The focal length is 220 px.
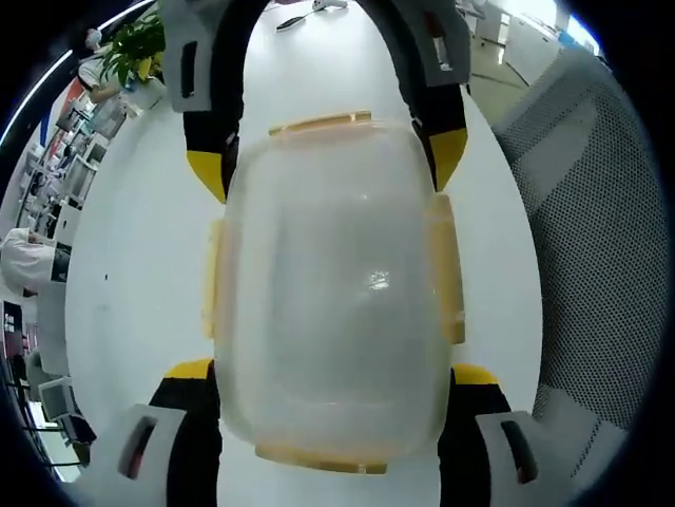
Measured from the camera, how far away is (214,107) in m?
0.07

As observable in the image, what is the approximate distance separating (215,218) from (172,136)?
269mm

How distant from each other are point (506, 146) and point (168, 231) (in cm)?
40.7

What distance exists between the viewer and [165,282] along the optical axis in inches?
7.93

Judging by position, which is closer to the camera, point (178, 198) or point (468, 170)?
point (468, 170)

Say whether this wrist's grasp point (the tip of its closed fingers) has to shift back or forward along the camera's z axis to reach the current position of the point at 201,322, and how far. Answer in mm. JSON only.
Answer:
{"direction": "forward", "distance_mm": 55}

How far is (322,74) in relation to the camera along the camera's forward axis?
23.4 cm

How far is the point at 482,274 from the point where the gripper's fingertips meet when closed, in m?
0.12

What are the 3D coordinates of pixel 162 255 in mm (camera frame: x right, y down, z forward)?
(-207, -7, 212)

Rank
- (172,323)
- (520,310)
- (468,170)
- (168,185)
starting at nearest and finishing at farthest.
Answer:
(520,310) → (468,170) → (172,323) → (168,185)

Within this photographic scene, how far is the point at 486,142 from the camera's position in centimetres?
16.6

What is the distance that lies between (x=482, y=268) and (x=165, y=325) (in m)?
0.31

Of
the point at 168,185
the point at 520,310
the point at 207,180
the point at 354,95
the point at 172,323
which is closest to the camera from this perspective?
the point at 207,180

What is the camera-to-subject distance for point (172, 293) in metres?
0.20

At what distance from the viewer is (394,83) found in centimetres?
20.5

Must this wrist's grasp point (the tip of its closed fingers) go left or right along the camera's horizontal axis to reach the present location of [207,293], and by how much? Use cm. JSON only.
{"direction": "left", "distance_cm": 11.7}

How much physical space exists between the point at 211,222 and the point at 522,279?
0.29 meters

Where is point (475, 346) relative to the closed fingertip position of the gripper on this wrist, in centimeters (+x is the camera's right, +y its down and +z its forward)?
(10.6, 1.3, 0.8)

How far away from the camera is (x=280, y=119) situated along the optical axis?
22.0 cm

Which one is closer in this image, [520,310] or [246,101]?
[520,310]

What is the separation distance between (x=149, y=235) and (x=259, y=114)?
0.724 ft

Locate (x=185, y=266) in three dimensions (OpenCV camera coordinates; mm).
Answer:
(-158, 6, 198)

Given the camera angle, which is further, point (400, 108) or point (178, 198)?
point (178, 198)

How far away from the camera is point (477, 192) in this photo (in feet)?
0.52

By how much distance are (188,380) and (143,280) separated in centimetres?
24.0

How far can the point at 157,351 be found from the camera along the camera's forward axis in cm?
18.5

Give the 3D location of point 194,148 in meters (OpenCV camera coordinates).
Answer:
(-0.067, -0.054, 0.082)
